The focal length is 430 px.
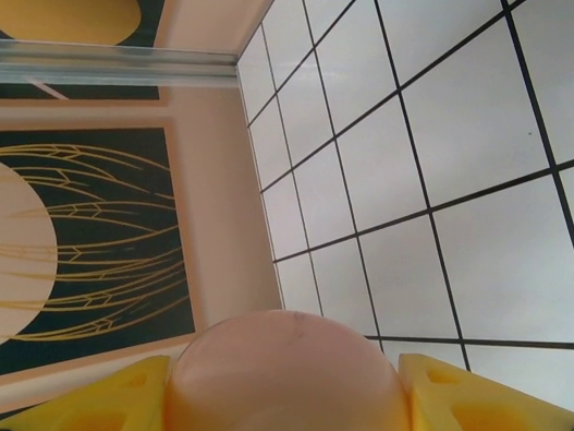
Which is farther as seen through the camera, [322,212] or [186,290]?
[186,290]

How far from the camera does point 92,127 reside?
60.6 centimetres

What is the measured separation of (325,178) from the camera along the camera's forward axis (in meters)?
0.463

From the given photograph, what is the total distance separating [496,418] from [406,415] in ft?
0.052

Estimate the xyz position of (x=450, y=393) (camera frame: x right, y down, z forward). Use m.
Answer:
(0.028, 0.030, 0.073)

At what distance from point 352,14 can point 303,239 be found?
0.817 feet

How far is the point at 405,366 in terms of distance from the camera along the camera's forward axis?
0.276ft

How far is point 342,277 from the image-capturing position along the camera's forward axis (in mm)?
453

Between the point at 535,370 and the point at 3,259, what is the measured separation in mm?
574

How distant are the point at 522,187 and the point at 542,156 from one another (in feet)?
0.072

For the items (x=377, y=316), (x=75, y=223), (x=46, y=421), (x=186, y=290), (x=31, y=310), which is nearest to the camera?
(x=46, y=421)

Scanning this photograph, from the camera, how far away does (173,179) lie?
0.639 meters

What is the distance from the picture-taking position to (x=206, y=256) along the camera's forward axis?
633mm

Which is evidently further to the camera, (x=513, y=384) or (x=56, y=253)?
(x=56, y=253)

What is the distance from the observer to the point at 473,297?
30.5cm

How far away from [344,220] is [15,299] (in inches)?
16.44

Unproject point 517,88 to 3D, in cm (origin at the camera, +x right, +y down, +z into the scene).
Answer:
(13.8, -7.6, 26.0)

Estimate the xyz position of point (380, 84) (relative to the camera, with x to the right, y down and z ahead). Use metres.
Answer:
(0.079, -0.111, 0.368)

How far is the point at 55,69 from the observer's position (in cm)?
58.7

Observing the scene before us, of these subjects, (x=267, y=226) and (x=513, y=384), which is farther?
(x=267, y=226)

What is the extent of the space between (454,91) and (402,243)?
0.129m

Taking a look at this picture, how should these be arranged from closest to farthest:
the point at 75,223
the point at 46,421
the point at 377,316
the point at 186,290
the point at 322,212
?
the point at 46,421, the point at 377,316, the point at 322,212, the point at 75,223, the point at 186,290

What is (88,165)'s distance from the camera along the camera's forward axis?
1.946 ft
